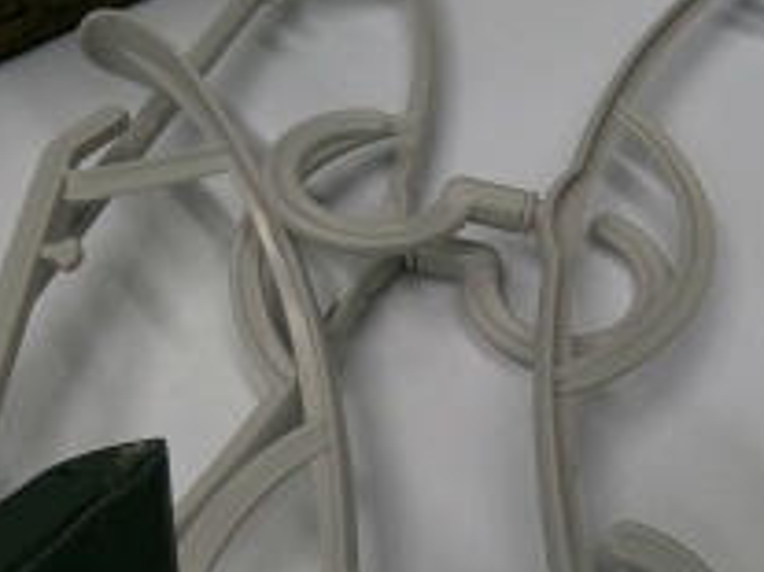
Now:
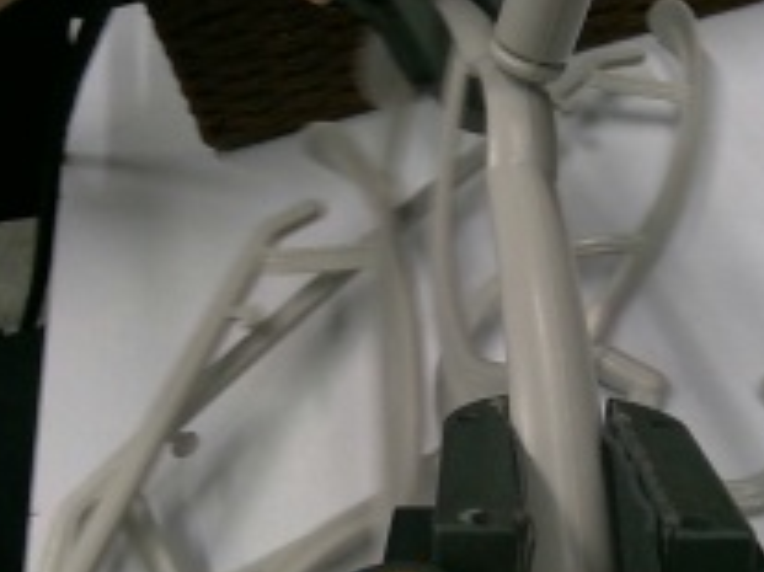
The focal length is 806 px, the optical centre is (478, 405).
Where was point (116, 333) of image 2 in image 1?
out of view
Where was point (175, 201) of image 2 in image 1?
out of view
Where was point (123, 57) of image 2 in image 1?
out of view
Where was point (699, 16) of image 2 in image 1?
out of view
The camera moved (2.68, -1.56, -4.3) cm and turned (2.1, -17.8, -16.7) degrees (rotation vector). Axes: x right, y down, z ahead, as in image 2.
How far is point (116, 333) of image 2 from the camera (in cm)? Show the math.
In image 1: out of view, so can't triangulate
Depth by eye ≈ 34.2 cm
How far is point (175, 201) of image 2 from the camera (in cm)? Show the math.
In image 1: out of view, so can't triangulate
Depth by eye ≈ 39.5 cm
